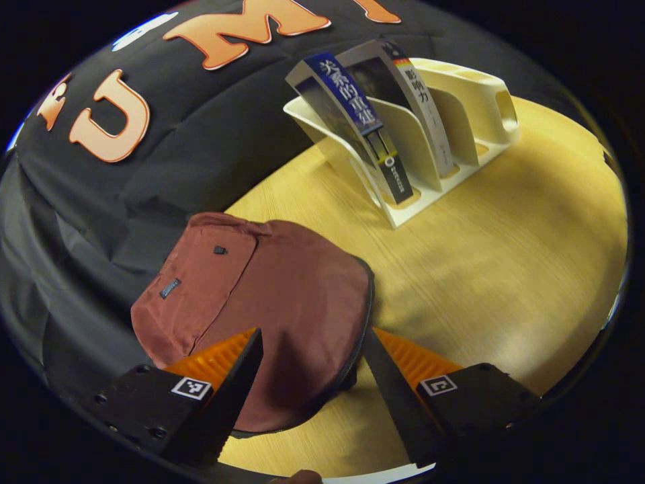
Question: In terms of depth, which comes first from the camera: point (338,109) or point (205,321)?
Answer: Point (338,109).

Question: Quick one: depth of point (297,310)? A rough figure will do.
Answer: 0.20 m.

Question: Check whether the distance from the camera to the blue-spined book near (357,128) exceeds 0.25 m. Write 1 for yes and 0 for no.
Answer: 0

